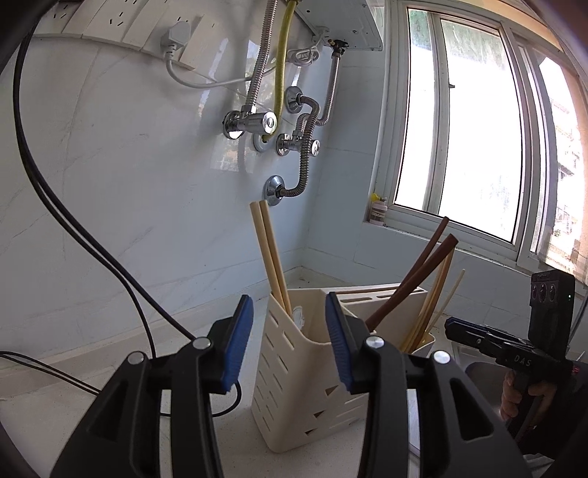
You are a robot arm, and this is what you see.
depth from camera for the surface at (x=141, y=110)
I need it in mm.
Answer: 184 mm
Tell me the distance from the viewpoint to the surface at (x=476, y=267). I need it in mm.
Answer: 438 mm
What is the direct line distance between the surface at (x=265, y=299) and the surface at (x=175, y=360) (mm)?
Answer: 463 mm
